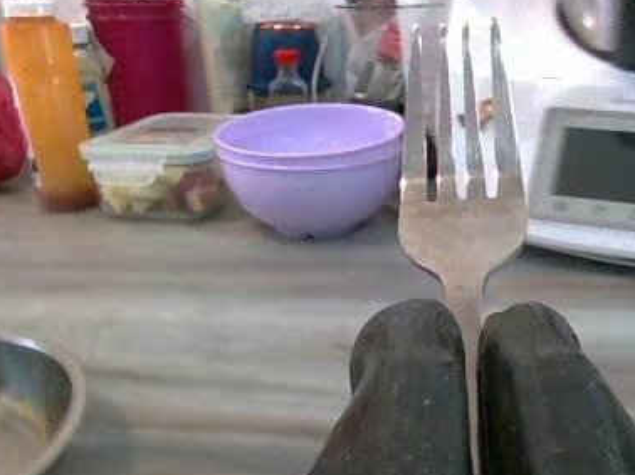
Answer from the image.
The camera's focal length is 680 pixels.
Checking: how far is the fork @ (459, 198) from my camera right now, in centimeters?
12.5 centimeters.
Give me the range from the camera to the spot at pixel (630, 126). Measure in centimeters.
42.9 centimeters.
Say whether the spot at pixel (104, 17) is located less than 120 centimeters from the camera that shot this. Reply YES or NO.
YES.
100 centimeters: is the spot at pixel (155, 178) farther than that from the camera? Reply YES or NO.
NO.
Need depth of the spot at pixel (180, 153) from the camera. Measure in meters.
0.525 meters.
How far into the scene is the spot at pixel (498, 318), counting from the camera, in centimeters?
9.4 centimeters.
